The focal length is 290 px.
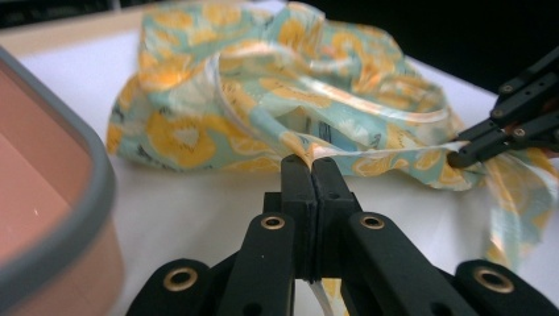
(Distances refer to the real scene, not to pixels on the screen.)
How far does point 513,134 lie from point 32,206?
0.317 m

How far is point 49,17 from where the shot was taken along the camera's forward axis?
1.631 meters

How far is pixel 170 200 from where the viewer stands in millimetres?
194

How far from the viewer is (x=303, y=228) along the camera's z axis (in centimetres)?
8.0

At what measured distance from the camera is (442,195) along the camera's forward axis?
0.809 feet

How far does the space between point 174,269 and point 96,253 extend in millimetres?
68

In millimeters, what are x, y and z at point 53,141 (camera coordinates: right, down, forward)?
(-104, -7, 131)

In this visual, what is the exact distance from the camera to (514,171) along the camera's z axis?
210mm

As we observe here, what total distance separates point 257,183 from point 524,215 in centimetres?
19.7

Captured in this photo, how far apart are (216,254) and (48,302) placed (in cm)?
9.0

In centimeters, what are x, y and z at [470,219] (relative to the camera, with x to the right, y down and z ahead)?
(15.9, 5.1, 23.5)

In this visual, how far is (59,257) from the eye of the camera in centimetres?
8.5

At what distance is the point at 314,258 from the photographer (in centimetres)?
8.1

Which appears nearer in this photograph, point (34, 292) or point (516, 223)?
point (34, 292)

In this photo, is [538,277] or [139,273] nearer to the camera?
[139,273]

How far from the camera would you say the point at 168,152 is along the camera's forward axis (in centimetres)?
17.1

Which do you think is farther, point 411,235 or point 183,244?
point 411,235
